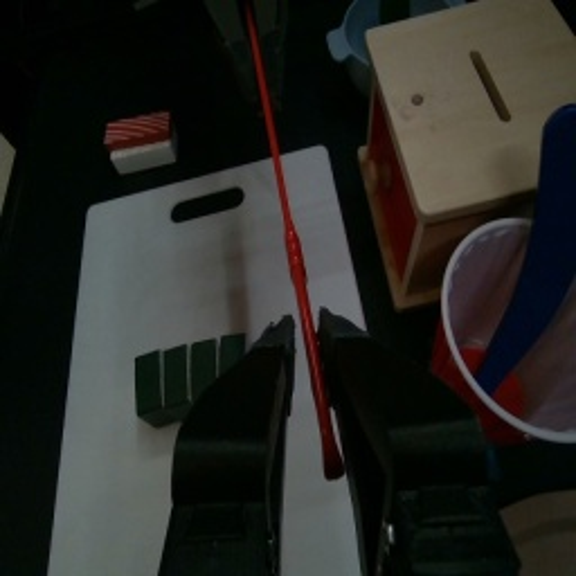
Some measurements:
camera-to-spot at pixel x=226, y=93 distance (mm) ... 458
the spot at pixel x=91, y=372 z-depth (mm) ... 326
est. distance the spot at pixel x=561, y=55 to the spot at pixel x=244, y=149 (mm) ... 298
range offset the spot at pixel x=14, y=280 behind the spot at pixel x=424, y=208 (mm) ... 154
